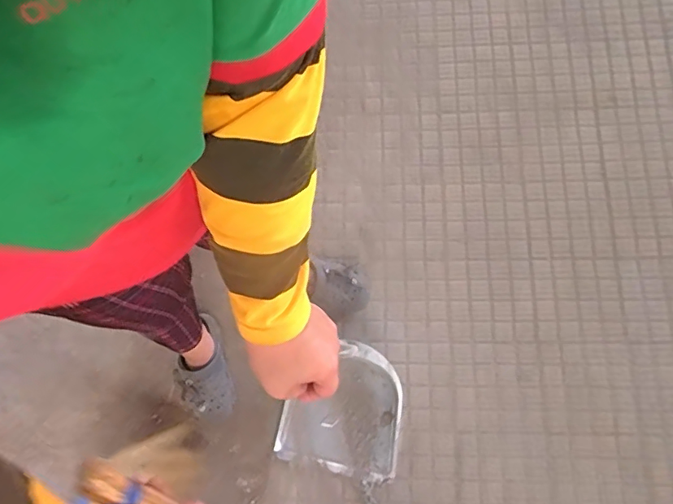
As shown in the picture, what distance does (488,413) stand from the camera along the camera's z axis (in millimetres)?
1197

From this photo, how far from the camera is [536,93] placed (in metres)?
1.43

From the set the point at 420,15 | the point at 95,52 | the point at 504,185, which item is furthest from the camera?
the point at 420,15

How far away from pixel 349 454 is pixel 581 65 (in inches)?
48.71

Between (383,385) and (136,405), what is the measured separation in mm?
600

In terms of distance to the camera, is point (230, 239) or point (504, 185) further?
point (504, 185)

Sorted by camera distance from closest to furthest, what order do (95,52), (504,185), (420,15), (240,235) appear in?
1. (95,52)
2. (240,235)
3. (504,185)
4. (420,15)

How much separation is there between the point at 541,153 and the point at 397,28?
55.0cm

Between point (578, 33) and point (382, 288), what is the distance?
957 millimetres

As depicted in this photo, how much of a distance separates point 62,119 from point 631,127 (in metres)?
1.54

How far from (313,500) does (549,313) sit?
2.386 feet

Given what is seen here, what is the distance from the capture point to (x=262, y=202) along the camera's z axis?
0.35m

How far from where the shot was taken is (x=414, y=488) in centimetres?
116.9

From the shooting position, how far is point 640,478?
1.17 m

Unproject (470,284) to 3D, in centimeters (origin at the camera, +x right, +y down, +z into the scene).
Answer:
(33.6, 8.3, 127.0)

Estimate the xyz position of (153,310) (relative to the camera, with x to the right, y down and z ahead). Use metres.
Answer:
(-0.248, 0.080, 0.682)

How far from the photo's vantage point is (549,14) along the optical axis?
1481mm

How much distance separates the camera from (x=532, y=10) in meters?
1.49

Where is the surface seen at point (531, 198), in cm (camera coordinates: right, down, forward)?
(51.6, -14.1, 133.2)

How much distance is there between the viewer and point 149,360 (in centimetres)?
124.1

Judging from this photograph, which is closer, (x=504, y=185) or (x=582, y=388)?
(x=582, y=388)

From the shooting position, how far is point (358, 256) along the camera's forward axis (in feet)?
4.34

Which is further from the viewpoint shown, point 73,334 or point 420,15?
point 420,15
